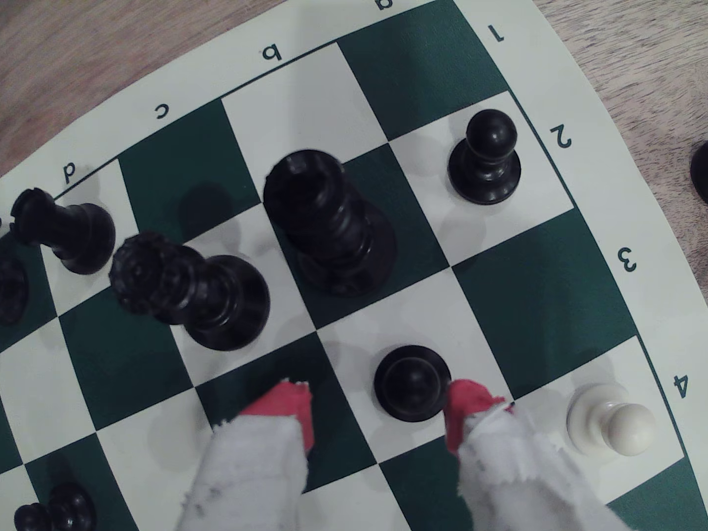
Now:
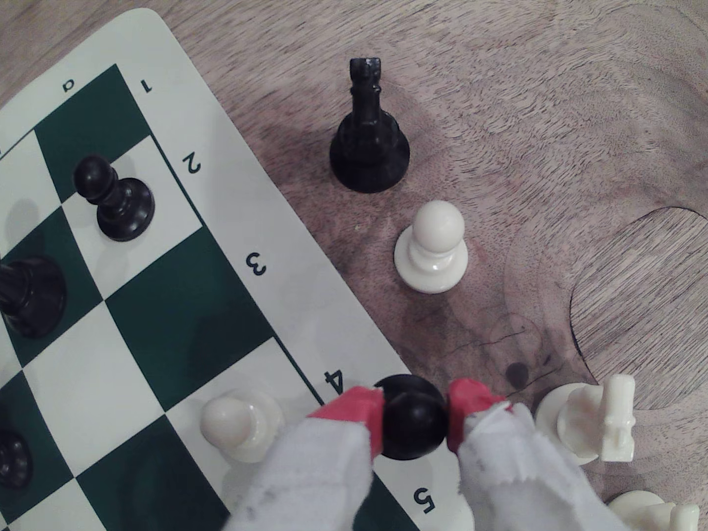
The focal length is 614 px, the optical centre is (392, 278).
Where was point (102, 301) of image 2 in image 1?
[449, 267]
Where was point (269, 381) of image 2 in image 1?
[626, 379]
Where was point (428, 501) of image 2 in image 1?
out of view
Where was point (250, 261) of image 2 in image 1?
[622, 255]
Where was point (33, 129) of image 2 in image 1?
[336, 42]
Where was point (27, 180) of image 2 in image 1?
[332, 101]
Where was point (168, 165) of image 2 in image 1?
[534, 131]
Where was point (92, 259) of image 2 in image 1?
[435, 216]
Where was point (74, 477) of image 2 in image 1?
[378, 462]
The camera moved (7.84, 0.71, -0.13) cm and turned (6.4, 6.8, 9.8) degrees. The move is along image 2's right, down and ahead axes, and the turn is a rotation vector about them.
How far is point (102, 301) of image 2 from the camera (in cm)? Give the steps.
In image 1: (449, 267)
Lens distortion: too large to triangulate
Estimated depth ~ 15.4 cm
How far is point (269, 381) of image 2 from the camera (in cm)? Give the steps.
In image 1: (626, 379)
Lens distortion: too large to triangulate
Estimated depth ~ 14.9 cm
